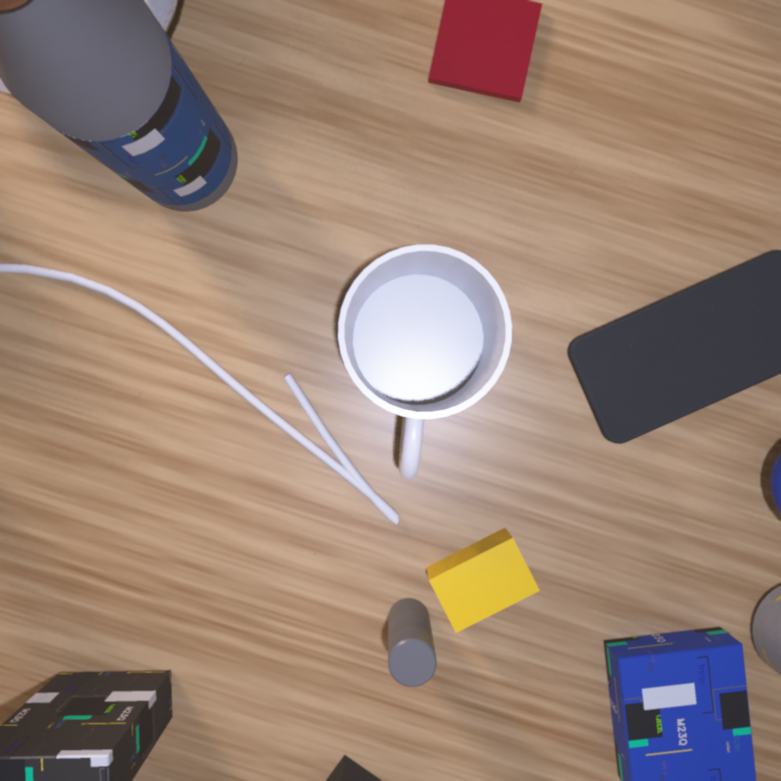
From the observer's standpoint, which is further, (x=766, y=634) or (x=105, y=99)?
(x=766, y=634)

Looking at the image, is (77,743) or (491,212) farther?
(491,212)

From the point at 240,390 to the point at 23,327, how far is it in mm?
141

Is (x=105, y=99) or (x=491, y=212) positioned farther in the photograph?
(x=491, y=212)

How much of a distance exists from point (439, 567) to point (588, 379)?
14.5 cm

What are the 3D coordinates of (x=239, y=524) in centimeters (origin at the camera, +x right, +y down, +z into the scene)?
(-9.4, 8.4, 39.2)

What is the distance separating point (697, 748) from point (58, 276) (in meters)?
0.47

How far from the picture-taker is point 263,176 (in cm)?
38.6

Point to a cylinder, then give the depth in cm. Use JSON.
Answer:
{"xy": [411, 643], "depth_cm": 33.1}

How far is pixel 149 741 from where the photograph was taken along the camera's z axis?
357mm

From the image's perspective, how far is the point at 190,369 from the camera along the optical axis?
389 mm

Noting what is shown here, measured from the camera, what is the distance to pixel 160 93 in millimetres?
264

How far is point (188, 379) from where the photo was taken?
15.32 inches

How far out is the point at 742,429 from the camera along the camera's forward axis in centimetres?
39.0

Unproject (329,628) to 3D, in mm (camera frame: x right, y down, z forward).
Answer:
(-38, 149, 393)

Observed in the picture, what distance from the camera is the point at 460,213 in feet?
1.27

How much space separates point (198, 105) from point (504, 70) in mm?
186

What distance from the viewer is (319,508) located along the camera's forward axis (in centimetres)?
39.1
